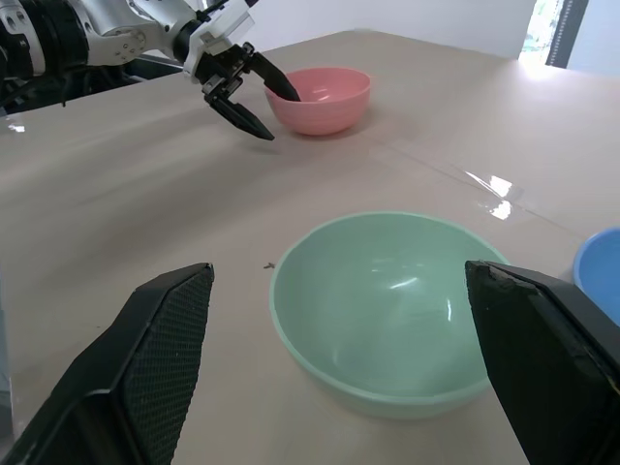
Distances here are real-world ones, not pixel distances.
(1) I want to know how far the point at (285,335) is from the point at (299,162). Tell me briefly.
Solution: Best guess: 272 millimeters.
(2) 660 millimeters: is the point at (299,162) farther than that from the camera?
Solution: No.
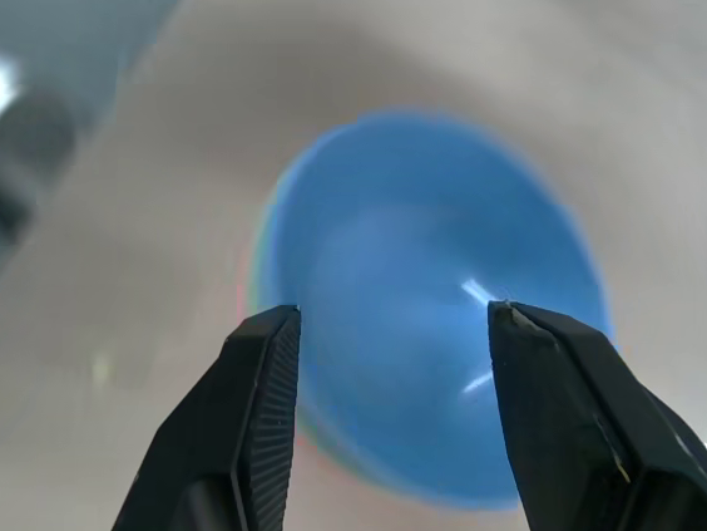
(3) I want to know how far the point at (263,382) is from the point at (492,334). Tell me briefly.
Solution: Best guess: 53 millimeters.
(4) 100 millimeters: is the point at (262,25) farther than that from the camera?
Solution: Yes.
